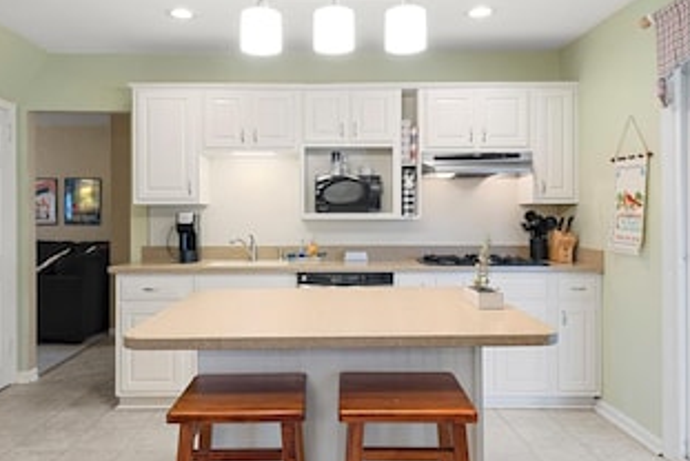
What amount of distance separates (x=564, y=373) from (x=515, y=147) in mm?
1531

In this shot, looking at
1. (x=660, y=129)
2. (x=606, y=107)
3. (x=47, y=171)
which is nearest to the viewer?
(x=660, y=129)

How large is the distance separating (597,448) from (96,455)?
2651 millimetres

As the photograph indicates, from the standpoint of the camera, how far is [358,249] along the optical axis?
520cm

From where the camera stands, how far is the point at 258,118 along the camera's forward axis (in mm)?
4844

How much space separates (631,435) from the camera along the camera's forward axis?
4044 mm

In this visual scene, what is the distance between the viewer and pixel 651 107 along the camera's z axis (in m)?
3.79

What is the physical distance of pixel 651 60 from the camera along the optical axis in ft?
12.4

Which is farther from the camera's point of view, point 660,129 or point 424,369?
point 660,129

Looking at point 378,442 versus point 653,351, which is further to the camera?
point 653,351

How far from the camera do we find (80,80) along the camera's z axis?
16.8 ft

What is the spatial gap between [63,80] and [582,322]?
13.1ft

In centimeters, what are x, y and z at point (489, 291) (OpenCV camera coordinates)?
(49, 20, 241)

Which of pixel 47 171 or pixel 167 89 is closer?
pixel 167 89

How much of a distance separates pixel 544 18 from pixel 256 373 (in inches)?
123

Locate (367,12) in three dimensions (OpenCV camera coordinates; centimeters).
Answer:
(13, -127, 408)

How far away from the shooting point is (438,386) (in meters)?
2.08

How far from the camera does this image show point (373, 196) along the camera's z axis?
492cm

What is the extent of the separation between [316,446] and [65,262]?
5.29m

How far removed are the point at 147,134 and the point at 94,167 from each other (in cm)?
372

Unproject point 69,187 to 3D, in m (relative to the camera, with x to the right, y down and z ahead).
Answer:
(-3.21, -0.51, 8.18)

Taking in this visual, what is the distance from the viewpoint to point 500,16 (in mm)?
4245

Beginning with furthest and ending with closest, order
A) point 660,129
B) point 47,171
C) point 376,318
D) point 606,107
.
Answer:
point 47,171 → point 606,107 → point 660,129 → point 376,318
